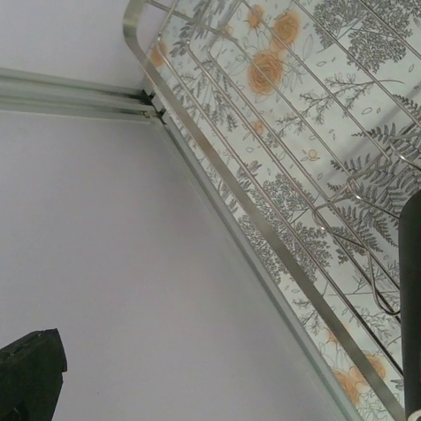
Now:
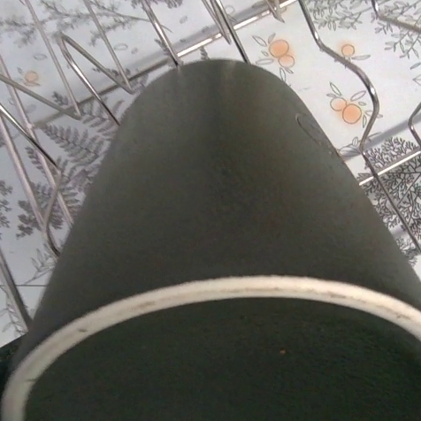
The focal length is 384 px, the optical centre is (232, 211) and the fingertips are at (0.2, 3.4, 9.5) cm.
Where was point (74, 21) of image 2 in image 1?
[327, 102]
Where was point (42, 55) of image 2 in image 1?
[313, 136]
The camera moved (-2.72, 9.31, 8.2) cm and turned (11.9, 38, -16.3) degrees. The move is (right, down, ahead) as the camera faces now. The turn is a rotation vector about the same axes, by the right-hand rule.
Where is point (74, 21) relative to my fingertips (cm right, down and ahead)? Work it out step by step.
In image 1: (327, 102)
Lens distortion: small
Corrected for the turn = (327, 102) rotated by (-11.9, -38, 16.3) degrees = (81, 177)
Parallax in y = 177 - 21 = 156 px
Pixels from centre = 177 - 211 = -34 px
Depth = (focal length * move down - pixels from centre * move ahead) / parallax = (384 * 9.31 - (-34) * 8.2) / 156 = (3575.04 - (-278.8)) / 156 = 3853.84 / 156 = 24.7 cm
Right of the camera ≈ -10.3 cm
Down from the camera ≈ -12.3 cm
From the fingertips = (right, down, depth) - fingertips = (-10.3, -12.3, 24.7) - (0.2, 3.4, 9.5) = (-10.5, -15.7, 15.2) cm
Is that point where the fingertips would close? no
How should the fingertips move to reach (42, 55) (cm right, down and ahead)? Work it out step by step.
In image 1: (313, 136)
Lens distortion: small
Corrected for the turn = (313, 136) rotated by (-11.9, -38, 16.3) degrees = (55, 204)
Parallax in y = 204 - 55 = 149 px
Pixels from centre = 204 - 211 = -7 px
Depth = (focal length * move down - pixels from centre * move ahead) / parallax = (384 * 9.31 - (-7) * 8.2) / 149 = (3575.04 - (-57.4)) / 149 = 3632.44 / 149 = 24.4 cm
Right of the camera ≈ -12.2 cm
Down from the camera ≈ -10.0 cm
From the fingertips = (right, down, depth) - fingertips = (-12.2, -10.0, 24.4) - (0.2, 3.4, 9.5) = (-12.4, -13.4, 14.9) cm
Is that point where the fingertips would close? no
